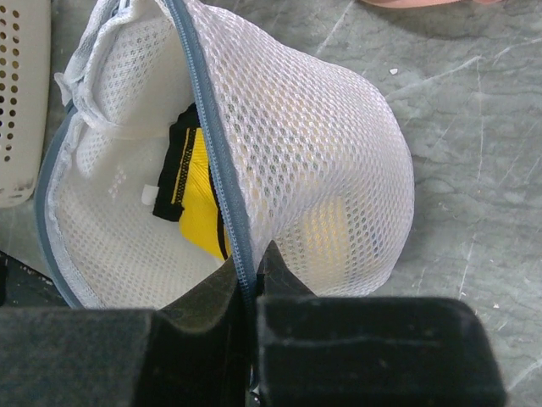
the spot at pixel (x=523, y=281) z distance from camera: 206 mm
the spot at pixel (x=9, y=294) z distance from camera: 411 mm
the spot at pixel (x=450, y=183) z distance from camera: 217 mm
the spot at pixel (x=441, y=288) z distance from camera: 224 mm
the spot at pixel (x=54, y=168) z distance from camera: 199 mm
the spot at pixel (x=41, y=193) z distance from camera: 196 mm
